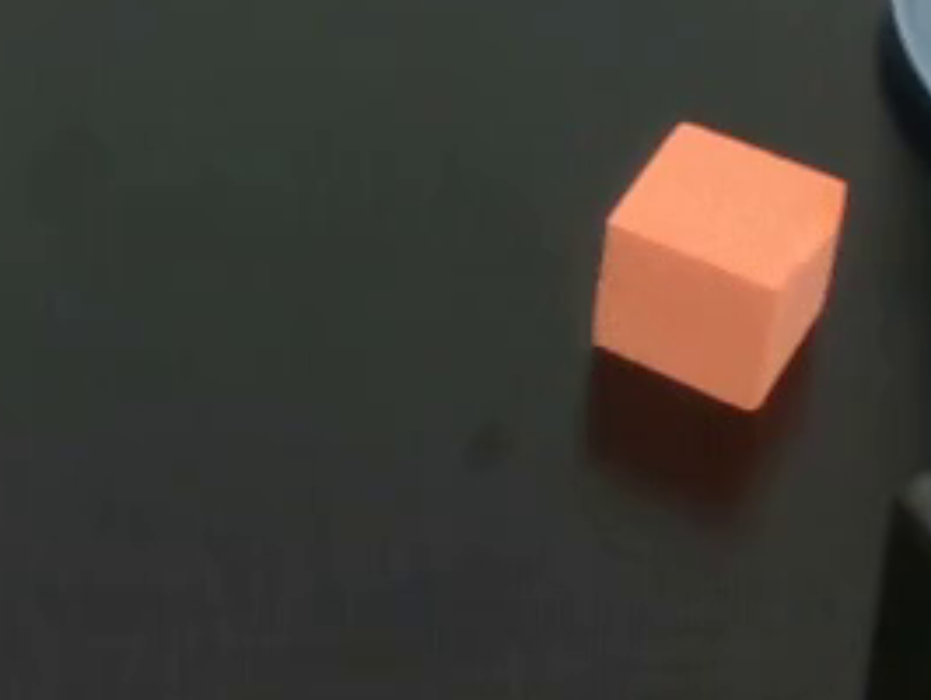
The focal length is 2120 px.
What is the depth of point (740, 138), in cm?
45.3
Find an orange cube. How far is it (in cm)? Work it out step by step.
Location: (722, 232)
Edge pixels: (667, 373), (762, 151)
Size in pixels = √((762 − 667)² + (373 − 151)²) = 241 px
Physical size ≈ 4.6 cm
Distance from the camera = focal length × physical size ÷ size in pixels = 2120 × 4.6 ÷ 241 = 40.5 cm
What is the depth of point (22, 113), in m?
0.463
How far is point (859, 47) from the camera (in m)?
0.475
